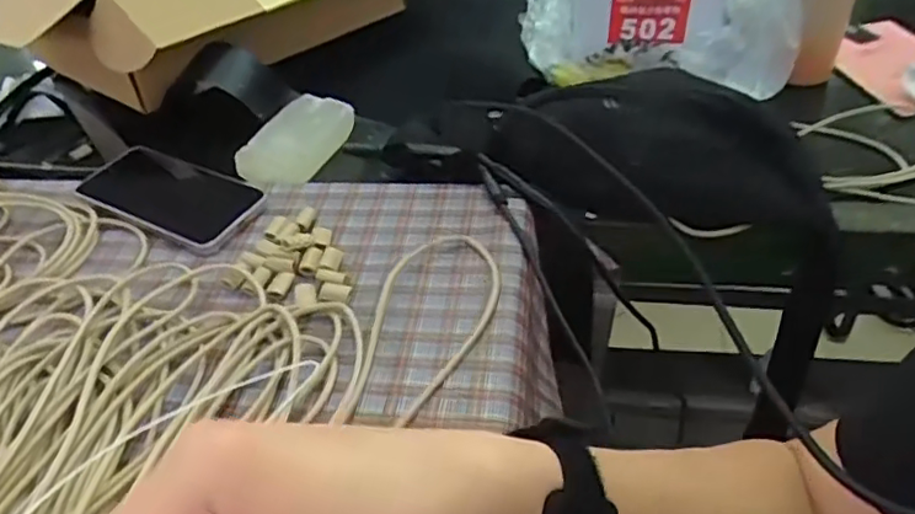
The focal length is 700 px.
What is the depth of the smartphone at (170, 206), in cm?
55.5
